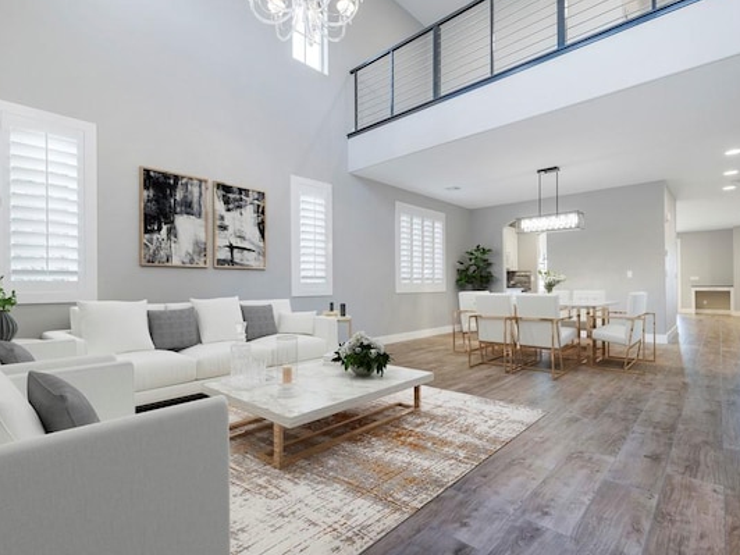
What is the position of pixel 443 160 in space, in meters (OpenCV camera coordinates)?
(1.04, -1.65, 5.51)

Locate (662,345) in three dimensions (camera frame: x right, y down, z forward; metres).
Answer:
(4.81, 1.12, 6.26)

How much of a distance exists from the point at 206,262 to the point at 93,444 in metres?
3.78

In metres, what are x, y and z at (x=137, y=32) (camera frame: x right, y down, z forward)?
(-2.37, -2.50, 4.06)

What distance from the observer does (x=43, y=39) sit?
11.5ft

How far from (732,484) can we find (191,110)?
546 cm

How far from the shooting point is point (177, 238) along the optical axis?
425 centimetres

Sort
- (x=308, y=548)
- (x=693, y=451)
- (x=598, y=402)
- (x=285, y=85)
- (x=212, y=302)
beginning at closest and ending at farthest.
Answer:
(x=308, y=548) < (x=693, y=451) < (x=598, y=402) < (x=212, y=302) < (x=285, y=85)

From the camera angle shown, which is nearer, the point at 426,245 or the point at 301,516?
the point at 301,516

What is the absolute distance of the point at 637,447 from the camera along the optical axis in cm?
243

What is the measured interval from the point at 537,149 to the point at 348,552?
501cm

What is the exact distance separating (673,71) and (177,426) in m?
4.31

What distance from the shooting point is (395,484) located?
2.01 meters

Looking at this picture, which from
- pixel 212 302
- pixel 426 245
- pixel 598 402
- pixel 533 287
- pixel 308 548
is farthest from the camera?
pixel 533 287

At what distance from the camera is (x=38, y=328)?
3403mm

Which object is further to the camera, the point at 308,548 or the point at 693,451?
the point at 693,451

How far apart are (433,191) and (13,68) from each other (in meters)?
5.81

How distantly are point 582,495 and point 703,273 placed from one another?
1423 centimetres

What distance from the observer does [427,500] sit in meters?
1.86

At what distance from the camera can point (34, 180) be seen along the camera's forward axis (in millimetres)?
3389

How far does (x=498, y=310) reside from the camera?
15.6 ft

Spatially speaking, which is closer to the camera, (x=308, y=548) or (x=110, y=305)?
(x=308, y=548)

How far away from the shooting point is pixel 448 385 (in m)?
3.90
